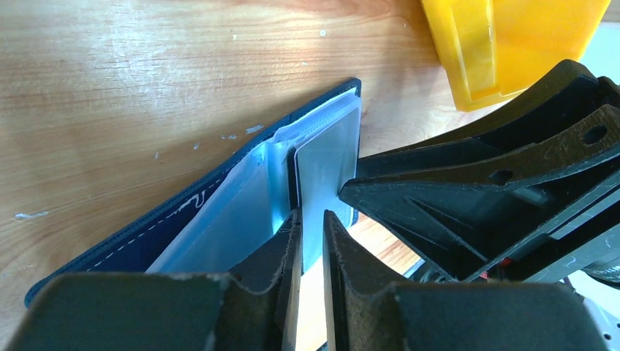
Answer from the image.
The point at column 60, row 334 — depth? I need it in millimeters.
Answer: It's 29 mm away.
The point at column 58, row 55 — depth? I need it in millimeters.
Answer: It's 82 mm away.
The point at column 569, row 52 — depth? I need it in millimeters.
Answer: It's 197 mm away.
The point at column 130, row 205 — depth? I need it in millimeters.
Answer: It's 111 mm away.
